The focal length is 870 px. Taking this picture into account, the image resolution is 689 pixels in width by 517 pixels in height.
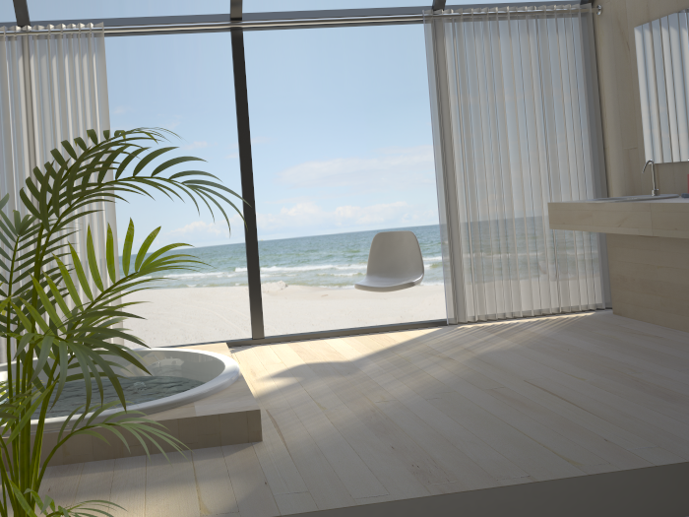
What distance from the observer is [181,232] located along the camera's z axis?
15.6 metres

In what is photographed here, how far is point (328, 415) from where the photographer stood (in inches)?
151

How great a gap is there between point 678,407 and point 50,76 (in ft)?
12.8

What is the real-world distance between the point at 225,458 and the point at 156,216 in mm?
12613

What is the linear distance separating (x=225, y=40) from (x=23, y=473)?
14527mm

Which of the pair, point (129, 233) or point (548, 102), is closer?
point (129, 233)

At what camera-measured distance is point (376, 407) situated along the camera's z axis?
3.93 meters

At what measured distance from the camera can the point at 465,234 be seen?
5827 millimetres

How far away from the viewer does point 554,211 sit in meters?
5.77

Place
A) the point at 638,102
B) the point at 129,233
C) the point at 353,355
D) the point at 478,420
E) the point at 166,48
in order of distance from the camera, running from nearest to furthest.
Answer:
the point at 129,233 < the point at 478,420 < the point at 353,355 < the point at 638,102 < the point at 166,48

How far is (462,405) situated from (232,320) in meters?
12.3

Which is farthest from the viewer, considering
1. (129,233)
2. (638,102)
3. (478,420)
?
(638,102)

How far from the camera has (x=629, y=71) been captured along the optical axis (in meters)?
5.68

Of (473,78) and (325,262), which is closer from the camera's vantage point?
(473,78)

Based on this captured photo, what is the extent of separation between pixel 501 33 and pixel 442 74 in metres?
0.51

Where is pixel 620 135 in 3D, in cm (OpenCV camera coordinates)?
(184, -82, 588)

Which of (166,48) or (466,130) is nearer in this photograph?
(466,130)

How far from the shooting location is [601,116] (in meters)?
6.08

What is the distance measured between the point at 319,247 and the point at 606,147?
1027 centimetres

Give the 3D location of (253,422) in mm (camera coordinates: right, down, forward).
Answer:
(-359, 639, 3490)

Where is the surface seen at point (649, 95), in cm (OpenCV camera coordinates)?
(189, -102, 546)

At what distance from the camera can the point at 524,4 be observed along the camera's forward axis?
19.6ft

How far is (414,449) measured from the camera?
329 centimetres
